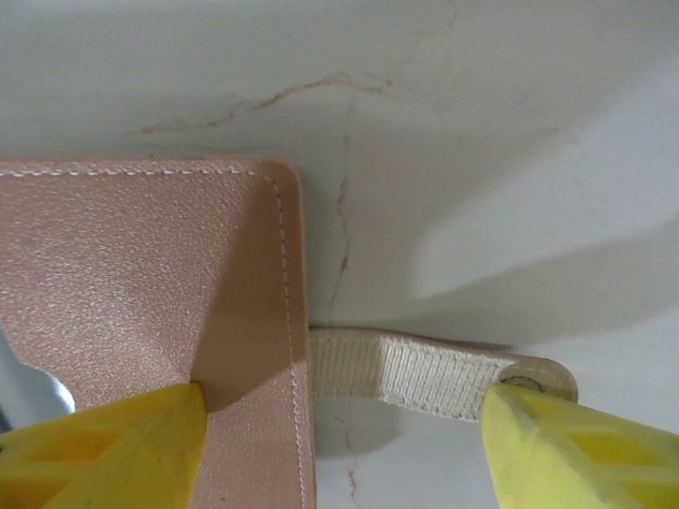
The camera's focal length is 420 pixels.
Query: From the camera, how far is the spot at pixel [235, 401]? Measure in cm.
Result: approximately 9.5 centimeters
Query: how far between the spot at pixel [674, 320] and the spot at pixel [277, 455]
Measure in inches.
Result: approximately 3.8 inches
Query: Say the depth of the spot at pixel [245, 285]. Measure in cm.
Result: approximately 8.2 centimeters
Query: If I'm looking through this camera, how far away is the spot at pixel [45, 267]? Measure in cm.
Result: approximately 8.0 centimeters
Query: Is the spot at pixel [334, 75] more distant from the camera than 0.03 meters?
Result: yep
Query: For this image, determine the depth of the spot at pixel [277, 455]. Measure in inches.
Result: approximately 4.1 inches
